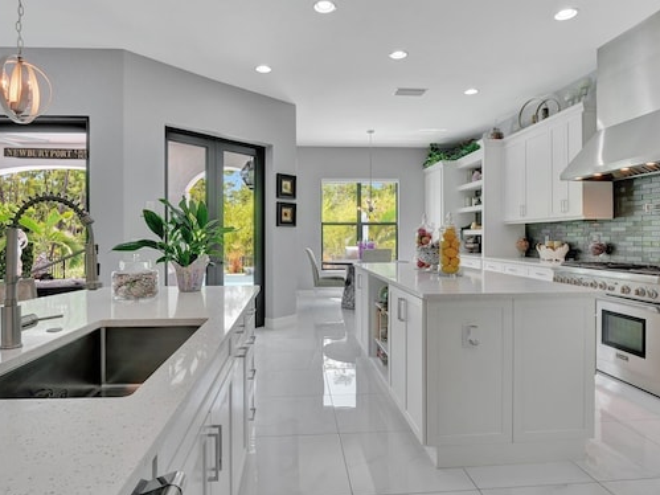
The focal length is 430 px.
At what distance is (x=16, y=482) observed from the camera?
20.5 inches

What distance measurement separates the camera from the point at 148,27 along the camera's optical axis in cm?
341

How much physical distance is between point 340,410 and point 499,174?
14.1ft

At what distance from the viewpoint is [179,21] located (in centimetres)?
333

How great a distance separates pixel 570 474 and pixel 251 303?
1.76 meters

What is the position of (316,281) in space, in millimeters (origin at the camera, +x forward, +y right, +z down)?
(6473, -203, 504)

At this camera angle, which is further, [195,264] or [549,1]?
[549,1]

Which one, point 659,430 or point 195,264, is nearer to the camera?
point 195,264

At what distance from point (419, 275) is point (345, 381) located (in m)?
1.14

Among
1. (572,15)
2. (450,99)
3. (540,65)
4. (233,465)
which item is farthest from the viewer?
(450,99)

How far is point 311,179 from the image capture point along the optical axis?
8160mm

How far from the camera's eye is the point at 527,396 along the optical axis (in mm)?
2213

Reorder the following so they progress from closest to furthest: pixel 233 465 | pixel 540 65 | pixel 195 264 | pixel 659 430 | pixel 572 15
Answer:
pixel 233 465
pixel 195 264
pixel 659 430
pixel 572 15
pixel 540 65

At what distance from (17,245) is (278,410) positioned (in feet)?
7.09

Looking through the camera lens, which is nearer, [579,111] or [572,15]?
[572,15]

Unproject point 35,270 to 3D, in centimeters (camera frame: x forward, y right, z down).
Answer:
(113, -78, 6)

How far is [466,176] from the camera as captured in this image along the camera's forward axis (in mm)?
7235

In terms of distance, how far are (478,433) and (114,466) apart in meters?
2.02

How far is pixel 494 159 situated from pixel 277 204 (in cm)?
302

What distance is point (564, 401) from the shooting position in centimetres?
224

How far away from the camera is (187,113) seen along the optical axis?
4453mm

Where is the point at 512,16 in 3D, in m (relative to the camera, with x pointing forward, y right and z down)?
(3.27, 1.39, -1.76)

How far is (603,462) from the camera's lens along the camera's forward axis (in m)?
2.24
